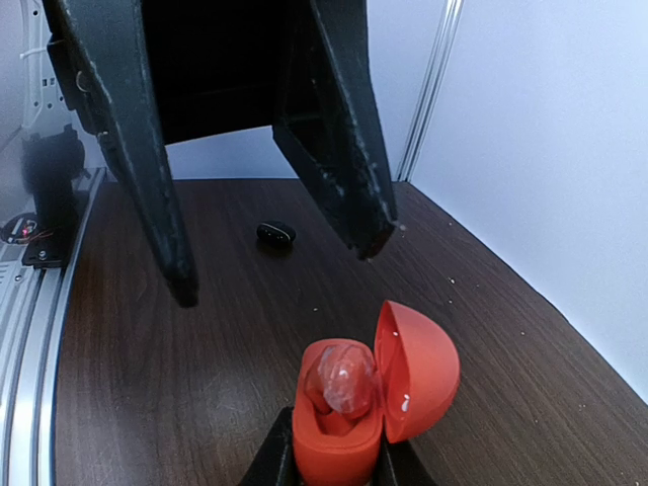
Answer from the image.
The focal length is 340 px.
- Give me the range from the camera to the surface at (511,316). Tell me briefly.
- 0.463 m, roughly.
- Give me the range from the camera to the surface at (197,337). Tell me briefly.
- 0.323 m, roughly.
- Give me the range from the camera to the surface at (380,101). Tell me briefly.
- 0.755 m, roughly.
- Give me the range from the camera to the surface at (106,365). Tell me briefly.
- 0.263 m, roughly.
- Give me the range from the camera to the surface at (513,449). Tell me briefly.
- 0.272 m, roughly.
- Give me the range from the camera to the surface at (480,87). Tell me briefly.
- 0.650 m, roughly.
